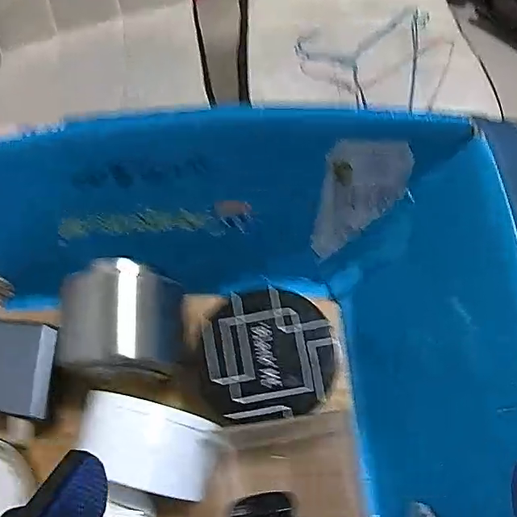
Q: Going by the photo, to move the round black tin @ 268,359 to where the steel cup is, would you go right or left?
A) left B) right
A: A) left
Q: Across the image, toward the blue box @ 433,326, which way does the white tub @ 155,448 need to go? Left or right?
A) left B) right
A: B) right
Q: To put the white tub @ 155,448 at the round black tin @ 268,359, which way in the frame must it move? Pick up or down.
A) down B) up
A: B) up
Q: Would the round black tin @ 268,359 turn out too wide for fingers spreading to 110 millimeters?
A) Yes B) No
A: B) No
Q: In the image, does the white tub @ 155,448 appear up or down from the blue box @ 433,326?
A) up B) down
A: B) down
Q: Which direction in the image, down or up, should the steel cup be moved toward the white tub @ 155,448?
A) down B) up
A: A) down
